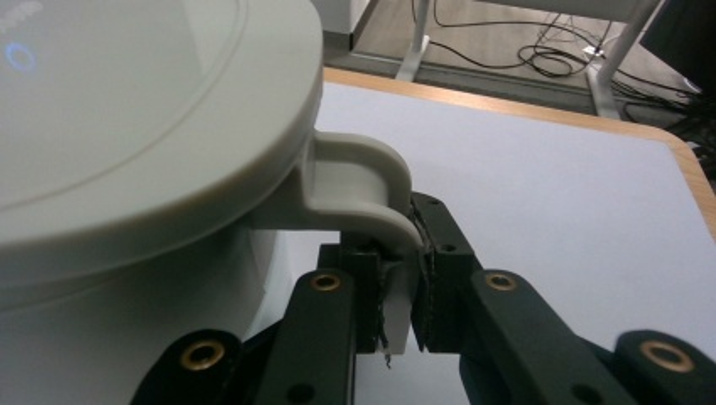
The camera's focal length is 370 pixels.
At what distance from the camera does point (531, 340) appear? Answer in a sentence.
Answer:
The depth is 2.2 in.
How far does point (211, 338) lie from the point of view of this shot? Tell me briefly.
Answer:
2.4 in.
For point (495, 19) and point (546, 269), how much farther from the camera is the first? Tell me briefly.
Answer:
About 66.9 in further away.
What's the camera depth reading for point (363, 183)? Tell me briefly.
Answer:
Looks like 3.5 in.
